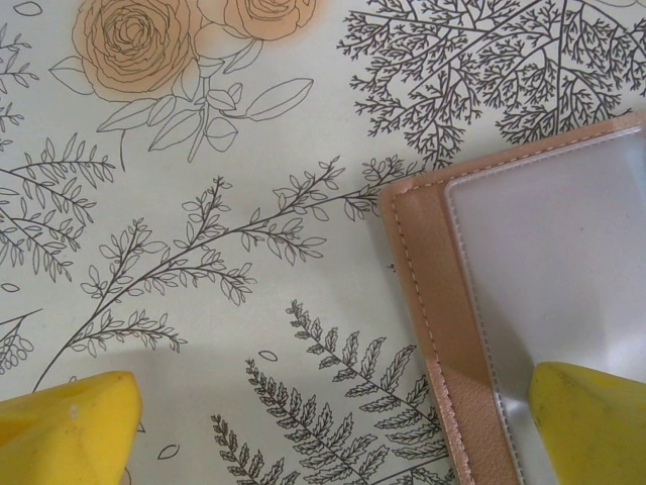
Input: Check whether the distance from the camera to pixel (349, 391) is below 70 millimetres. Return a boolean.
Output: false
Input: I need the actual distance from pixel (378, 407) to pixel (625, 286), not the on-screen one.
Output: 6.8 centimetres
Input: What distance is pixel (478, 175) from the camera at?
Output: 9.9 centimetres
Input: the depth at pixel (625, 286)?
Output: 9.4 centimetres
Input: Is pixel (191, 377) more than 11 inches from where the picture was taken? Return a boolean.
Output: false
